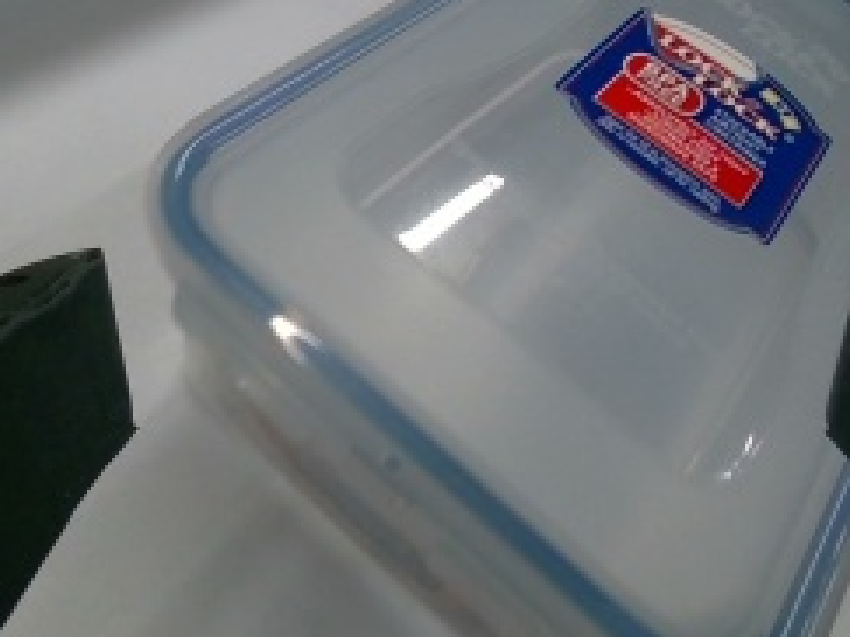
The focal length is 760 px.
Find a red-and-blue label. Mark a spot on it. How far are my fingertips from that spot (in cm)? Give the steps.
Where the fingertips would meet: at (494, 315), depth ≈ 11.2 cm
Red-and-blue label: at (715, 99), depth ≈ 16.2 cm
Forward = object depth − fingertip depth = 16.2 − 11.2 = 5.0 cm
Right of the fingertips ≈ 5.2 cm
Down from the fingertips ≈ -4.5 cm
Straight-line distance = √(forward² + right² + down²) = √(5.0² + 5.2² + (-4.5)²) = 8.5 cm
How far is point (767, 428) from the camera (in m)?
0.125
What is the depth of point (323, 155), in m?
0.129
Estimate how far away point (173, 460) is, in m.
0.165
